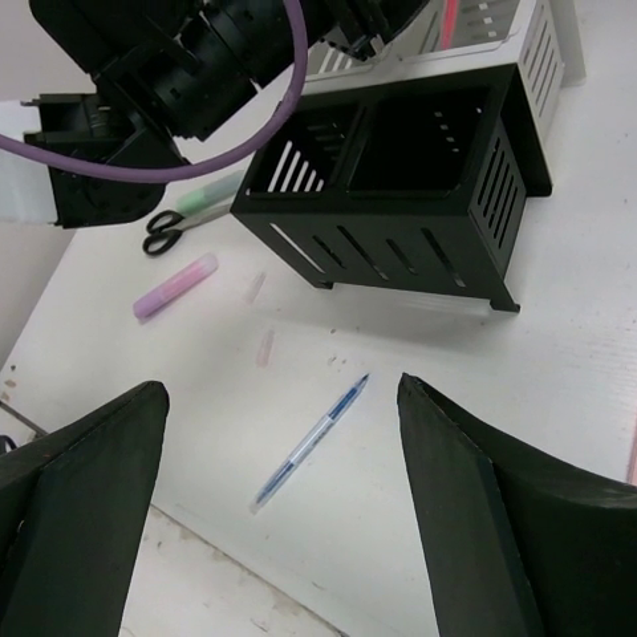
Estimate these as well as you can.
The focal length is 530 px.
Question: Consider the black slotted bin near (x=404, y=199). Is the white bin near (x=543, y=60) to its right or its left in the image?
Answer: Right.

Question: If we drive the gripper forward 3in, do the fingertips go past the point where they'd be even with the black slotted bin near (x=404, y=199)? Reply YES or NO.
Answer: NO.

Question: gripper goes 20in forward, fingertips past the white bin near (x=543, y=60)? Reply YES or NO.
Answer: YES.

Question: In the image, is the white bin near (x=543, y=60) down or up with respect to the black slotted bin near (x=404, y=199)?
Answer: Up.

